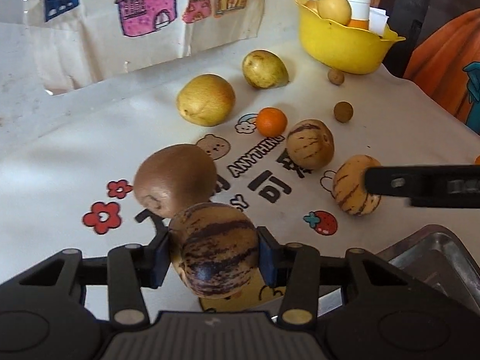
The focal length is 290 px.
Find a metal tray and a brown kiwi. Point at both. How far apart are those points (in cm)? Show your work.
Metal tray: pixel (450, 258), depth ≈ 19.8 cm
Brown kiwi: pixel (176, 181), depth ≈ 19.3 cm
Difference across the image ≈ 27.1 cm
Depth difference = 19.8 - 19.3 = 0.5 cm
Straight-line distance = sqrt(difference across the image^2 + depth difference^2) = sqrt(27.1^2 + 0.5^2) = 27.1 cm
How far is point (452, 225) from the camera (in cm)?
23.4
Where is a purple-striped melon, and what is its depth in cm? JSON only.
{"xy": [214, 250], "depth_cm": 11.8}
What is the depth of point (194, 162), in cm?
20.4
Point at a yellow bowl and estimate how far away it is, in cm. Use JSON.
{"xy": [342, 46], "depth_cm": 40.9}
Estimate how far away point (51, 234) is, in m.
0.192
